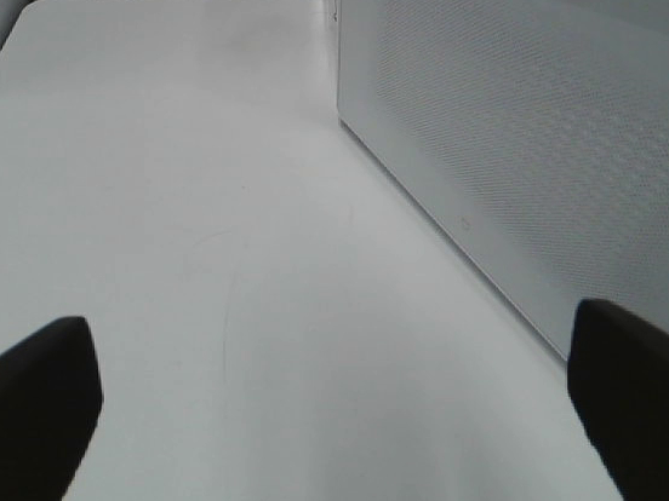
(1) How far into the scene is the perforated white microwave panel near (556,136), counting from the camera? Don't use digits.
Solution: Thirty centimetres
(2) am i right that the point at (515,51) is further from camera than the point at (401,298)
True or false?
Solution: False
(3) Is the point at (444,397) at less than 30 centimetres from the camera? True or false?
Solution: False
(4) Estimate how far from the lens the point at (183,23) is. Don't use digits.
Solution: Sixty-one centimetres
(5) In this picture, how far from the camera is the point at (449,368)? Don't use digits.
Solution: Thirty-seven centimetres
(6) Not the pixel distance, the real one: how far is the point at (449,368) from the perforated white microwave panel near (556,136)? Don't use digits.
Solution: Fifteen centimetres
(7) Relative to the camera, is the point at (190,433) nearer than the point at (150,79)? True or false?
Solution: True
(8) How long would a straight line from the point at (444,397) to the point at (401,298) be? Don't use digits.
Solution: Seven centimetres
